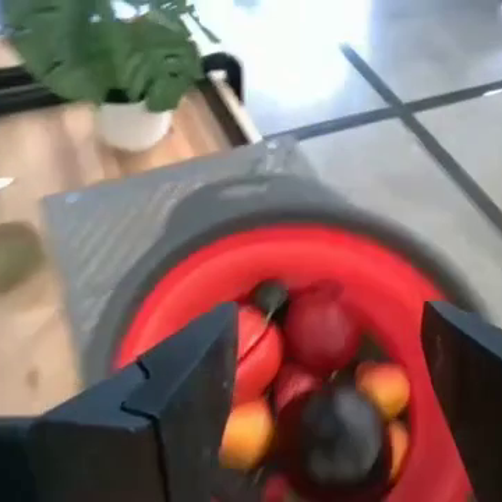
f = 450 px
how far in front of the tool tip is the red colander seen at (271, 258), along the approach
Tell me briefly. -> Approximately 0.159 meters.
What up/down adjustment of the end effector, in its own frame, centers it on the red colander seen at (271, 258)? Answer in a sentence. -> Move the gripper 0.046 meters down.
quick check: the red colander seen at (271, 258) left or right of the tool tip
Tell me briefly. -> The red colander seen at (271, 258)? left.
